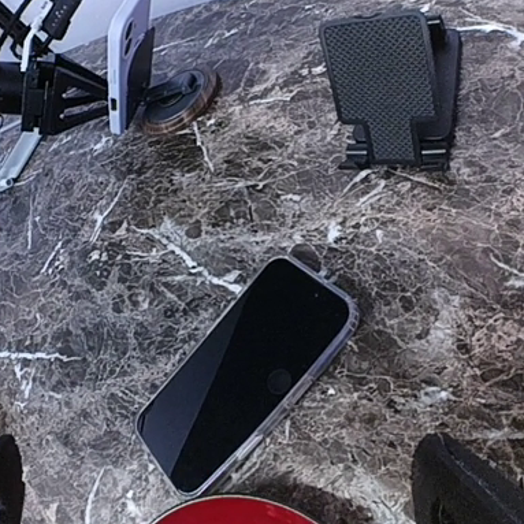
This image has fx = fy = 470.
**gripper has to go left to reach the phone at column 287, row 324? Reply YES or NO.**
NO

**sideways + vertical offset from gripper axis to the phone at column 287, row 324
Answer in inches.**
right 1.6 in, then down 2.9 in

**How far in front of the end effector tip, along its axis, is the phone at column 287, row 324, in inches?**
roughly 5.9 in

